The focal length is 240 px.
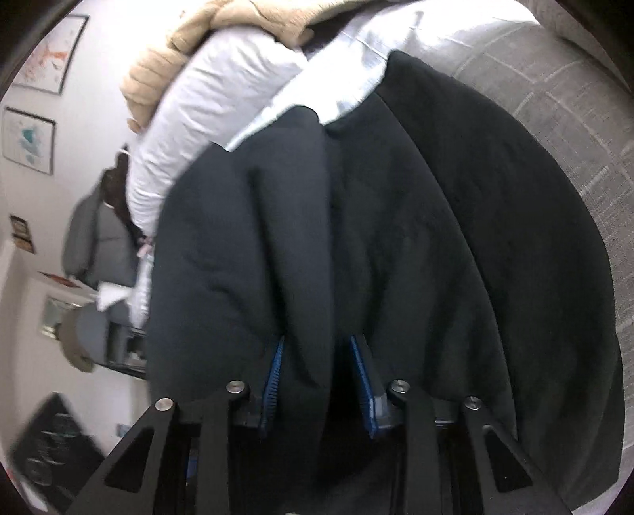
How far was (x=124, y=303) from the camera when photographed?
113.5 cm

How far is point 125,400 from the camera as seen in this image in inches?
61.43

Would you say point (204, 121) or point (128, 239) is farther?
point (128, 239)

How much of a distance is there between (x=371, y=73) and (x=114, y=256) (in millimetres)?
1367

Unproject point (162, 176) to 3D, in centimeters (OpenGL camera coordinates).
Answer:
(-43.6, 27.8, -53.9)

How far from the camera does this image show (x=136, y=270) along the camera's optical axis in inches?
41.46

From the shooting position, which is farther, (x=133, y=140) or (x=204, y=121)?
(x=133, y=140)

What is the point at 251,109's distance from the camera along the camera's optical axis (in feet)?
1.243

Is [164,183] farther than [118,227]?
No

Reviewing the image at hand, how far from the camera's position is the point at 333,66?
292 mm

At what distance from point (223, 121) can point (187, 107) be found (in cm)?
9.9

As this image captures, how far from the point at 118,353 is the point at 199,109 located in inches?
69.49

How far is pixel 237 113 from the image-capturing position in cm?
38.3

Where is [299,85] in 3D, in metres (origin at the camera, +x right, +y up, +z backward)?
(-0.034, 0.328, -0.326)

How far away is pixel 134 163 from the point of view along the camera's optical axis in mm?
551

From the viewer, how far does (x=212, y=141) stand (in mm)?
447

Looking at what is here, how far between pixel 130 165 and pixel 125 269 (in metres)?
0.664
